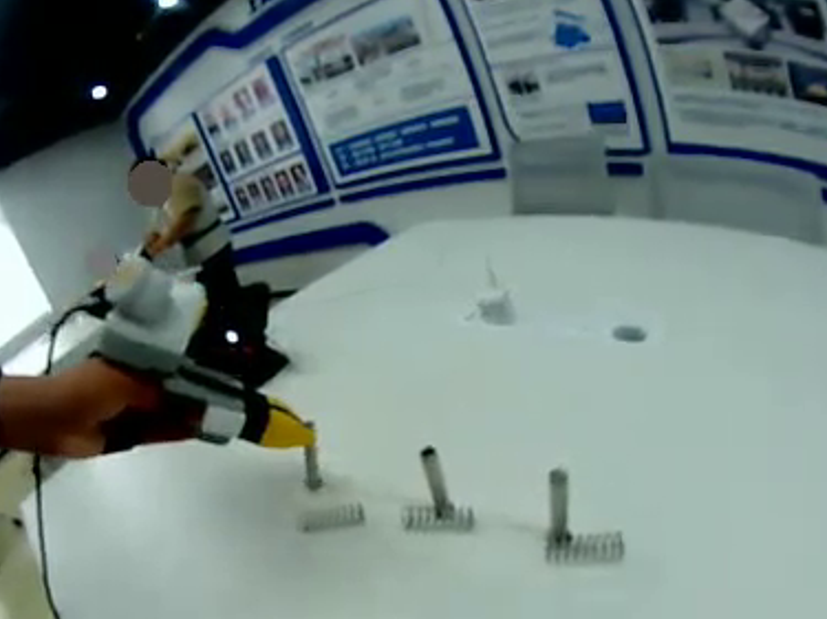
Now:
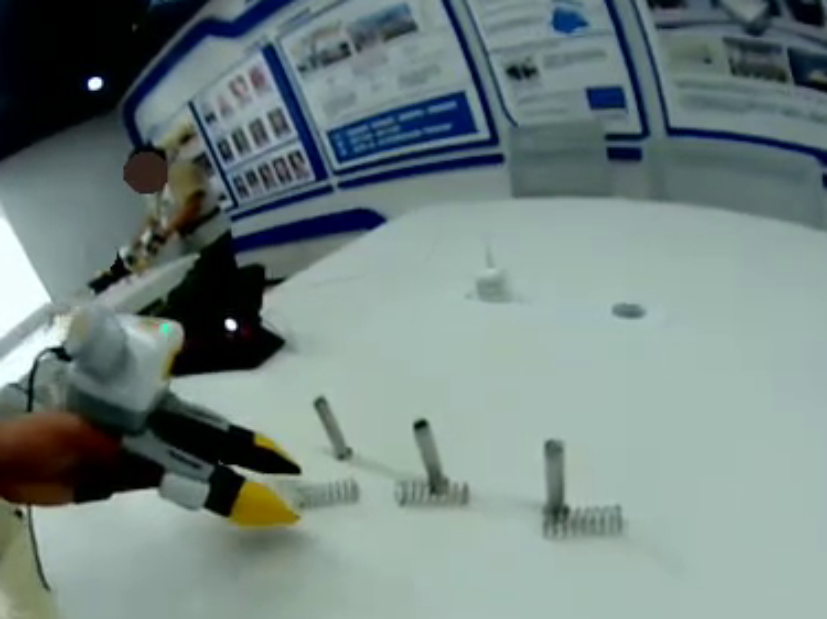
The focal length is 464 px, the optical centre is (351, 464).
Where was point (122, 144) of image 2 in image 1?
[125, 153]
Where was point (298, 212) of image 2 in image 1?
[300, 225]
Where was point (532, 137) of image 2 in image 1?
[533, 152]
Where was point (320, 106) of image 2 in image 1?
[323, 119]
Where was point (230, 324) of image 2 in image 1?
[231, 337]
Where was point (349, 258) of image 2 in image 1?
[352, 276]
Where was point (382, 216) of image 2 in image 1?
[384, 232]
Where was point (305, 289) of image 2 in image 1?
[309, 307]
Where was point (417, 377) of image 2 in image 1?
[420, 401]
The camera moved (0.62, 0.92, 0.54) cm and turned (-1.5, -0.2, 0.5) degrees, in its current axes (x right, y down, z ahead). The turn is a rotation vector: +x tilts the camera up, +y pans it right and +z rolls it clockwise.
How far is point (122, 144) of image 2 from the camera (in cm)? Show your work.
Match in image 1: (125, 153)
Lens distortion: too large to triangulate
Depth by eye ≈ 340.2 cm
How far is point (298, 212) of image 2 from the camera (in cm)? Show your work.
Match in image 1: (300, 225)
Lens distortion: too large to triangulate
Depth by eye ≈ 298.1 cm
